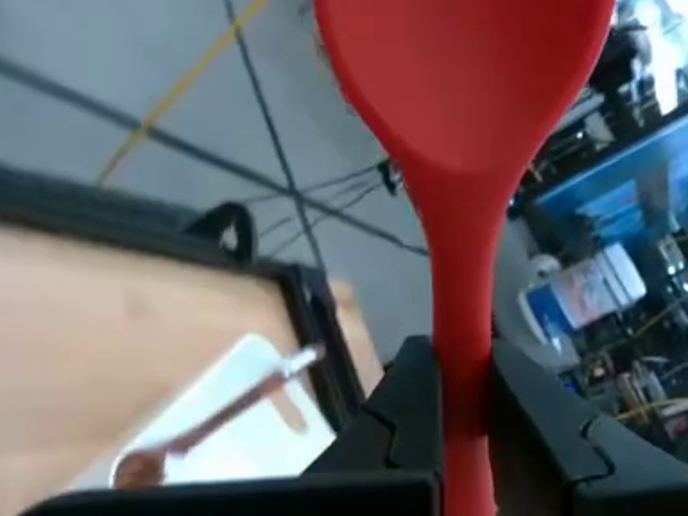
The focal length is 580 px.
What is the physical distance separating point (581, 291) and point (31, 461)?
34.67 inches

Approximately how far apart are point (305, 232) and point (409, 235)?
1.268m

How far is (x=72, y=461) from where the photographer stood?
38.4cm

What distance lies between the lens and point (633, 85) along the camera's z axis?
38.78 inches

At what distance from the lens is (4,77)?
1.724 metres

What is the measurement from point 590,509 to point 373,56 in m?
0.068

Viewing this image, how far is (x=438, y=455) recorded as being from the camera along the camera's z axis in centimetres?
6.3

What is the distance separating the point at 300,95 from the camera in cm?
369.4

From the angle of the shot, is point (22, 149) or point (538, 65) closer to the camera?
point (538, 65)

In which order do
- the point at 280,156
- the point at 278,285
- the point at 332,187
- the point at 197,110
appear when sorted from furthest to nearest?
the point at 332,187
the point at 280,156
the point at 197,110
the point at 278,285

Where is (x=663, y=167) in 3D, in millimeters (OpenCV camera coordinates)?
(529, -150, 904)

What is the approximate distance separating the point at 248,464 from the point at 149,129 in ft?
6.504

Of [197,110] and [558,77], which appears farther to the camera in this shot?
[197,110]

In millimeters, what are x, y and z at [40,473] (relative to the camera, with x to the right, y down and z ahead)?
(-179, 129, 364)

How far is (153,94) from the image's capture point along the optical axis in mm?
2320

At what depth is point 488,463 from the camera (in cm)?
9.0

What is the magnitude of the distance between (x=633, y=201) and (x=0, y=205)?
95.1 centimetres

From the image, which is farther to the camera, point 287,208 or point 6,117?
point 287,208

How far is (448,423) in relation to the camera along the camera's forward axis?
0.070 m

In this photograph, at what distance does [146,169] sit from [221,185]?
40.4 centimetres

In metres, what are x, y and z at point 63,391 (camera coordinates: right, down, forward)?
(-0.183, 0.088, 0.403)

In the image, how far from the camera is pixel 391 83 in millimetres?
88

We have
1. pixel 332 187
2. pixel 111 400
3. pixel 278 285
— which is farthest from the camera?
pixel 332 187
